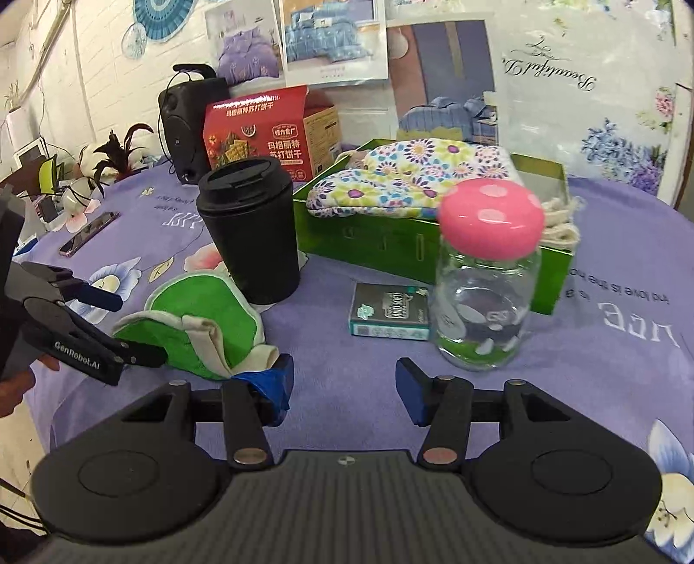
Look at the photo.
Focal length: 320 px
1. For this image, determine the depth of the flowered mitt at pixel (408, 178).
31.1 centimetres.
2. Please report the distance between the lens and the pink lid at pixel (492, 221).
15.2 centimetres.
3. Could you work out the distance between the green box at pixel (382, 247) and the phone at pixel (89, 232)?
60.6 centimetres.
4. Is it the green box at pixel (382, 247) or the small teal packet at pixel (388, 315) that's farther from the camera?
The green box.
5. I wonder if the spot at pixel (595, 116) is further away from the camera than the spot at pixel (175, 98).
No.
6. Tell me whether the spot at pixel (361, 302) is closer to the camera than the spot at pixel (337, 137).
Yes.
